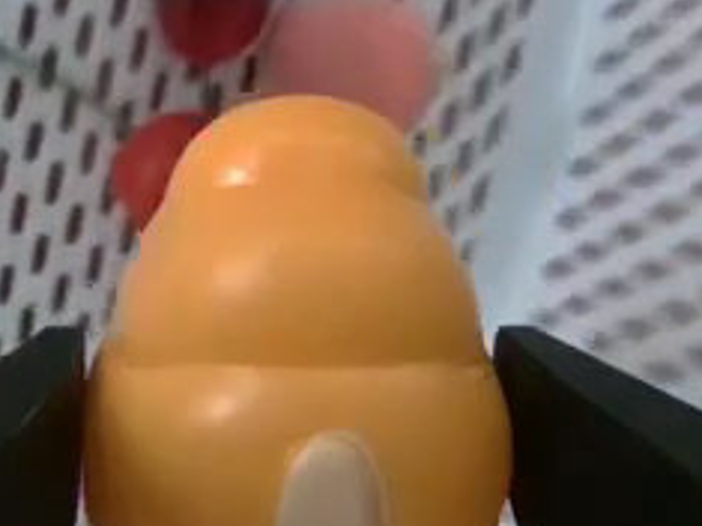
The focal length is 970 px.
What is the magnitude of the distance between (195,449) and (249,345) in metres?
0.01

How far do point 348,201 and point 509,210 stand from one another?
12.7 centimetres

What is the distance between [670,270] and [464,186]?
4.7cm

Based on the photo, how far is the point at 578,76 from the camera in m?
0.21

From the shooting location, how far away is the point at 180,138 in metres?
0.18

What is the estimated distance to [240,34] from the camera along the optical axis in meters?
0.18

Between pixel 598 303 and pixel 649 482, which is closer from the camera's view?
pixel 649 482

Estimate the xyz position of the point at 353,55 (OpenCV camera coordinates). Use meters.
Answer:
(0.000, -0.041, 0.191)

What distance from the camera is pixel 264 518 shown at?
0.09 m

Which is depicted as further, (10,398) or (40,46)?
(40,46)

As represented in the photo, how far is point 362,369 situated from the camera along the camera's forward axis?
8.8 centimetres

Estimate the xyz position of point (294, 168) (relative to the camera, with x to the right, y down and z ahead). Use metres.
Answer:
(-0.006, -0.010, 0.098)

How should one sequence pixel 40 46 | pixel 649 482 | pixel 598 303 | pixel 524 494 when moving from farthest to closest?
pixel 598 303, pixel 40 46, pixel 524 494, pixel 649 482

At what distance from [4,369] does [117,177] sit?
0.10 meters

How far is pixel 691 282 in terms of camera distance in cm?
17.9

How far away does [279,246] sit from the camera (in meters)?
0.09

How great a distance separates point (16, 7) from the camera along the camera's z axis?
17.4 centimetres

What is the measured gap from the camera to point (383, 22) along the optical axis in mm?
193

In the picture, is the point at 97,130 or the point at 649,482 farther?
the point at 97,130

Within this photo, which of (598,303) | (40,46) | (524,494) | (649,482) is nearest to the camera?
(649,482)

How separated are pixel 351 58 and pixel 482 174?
0.04 metres

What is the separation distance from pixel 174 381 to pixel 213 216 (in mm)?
17

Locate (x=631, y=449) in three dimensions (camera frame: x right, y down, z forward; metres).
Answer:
(0.022, 0.015, 0.082)
